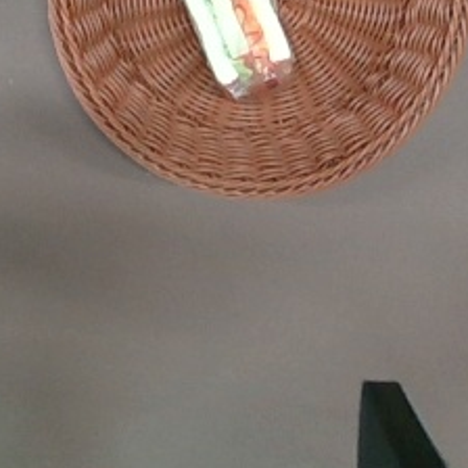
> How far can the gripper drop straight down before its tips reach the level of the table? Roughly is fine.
19 inches
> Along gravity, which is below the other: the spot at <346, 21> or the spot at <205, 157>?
the spot at <346, 21>
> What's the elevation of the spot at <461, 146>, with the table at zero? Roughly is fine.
0 inches
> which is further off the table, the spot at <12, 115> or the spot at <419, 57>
the spot at <419, 57>
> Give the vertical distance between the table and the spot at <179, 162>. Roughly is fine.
2 inches
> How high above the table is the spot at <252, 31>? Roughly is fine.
5 inches
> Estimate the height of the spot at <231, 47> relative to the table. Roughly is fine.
5 inches
